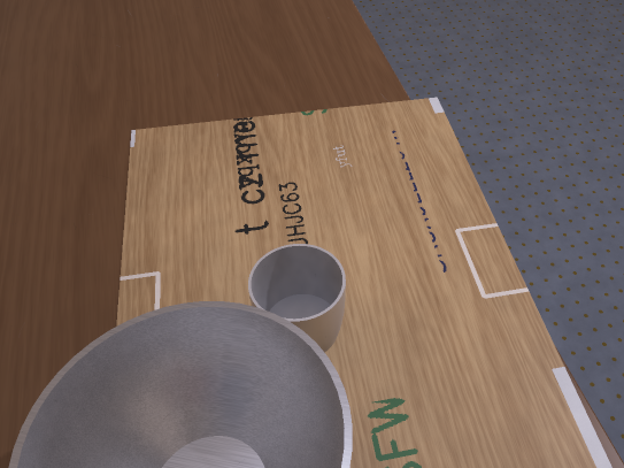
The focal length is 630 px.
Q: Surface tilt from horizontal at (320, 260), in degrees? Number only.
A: 89
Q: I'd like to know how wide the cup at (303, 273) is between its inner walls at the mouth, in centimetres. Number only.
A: 6.4
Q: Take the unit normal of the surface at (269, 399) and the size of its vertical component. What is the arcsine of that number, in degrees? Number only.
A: 38
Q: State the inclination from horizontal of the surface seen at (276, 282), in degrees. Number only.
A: 85
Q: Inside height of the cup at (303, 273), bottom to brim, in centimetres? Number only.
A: 5.4
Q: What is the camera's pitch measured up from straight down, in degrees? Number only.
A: 42
